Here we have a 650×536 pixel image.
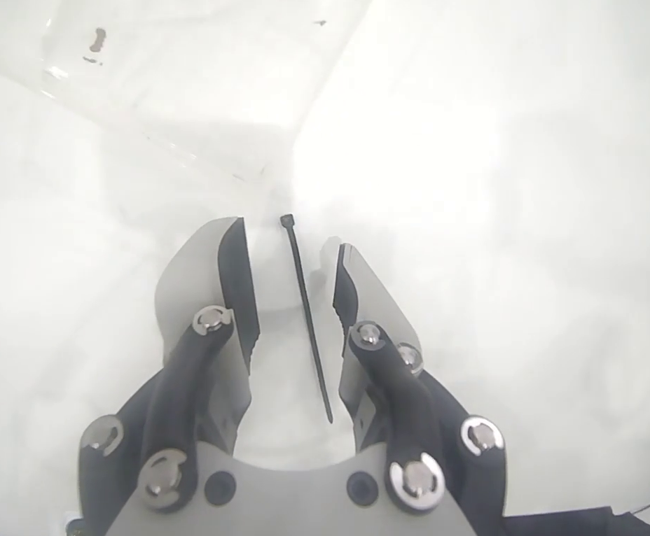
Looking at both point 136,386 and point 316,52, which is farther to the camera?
point 136,386

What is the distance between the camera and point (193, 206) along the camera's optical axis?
122 millimetres

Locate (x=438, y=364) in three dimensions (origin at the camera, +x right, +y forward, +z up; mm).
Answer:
(53, 162, -45)

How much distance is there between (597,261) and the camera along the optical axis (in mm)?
162

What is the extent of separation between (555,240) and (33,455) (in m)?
0.255

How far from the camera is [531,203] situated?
0.147 metres

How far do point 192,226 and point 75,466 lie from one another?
0.417 feet

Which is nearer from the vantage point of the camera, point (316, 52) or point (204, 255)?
point (204, 255)

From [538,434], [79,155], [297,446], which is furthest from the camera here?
[538,434]

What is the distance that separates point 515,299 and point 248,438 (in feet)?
0.457

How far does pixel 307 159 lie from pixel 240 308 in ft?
0.212

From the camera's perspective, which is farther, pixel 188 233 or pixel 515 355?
pixel 515 355

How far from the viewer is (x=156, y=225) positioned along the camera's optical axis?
0.121m

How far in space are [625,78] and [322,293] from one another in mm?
158

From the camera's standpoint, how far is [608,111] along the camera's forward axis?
0.466 feet

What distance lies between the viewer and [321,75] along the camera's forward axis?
0.118 m

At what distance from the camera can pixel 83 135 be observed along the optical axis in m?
0.108

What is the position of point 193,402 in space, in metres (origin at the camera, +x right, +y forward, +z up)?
(-0.027, 0.067, -0.027)

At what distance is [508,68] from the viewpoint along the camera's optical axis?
0.129 meters

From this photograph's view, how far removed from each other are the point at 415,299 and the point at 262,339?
0.068m

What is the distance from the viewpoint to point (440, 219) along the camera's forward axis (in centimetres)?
14.2

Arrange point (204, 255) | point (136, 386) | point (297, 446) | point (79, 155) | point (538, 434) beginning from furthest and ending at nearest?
point (538, 434), point (297, 446), point (136, 386), point (79, 155), point (204, 255)

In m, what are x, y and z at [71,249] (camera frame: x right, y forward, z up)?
(-0.096, 0.118, 0.007)
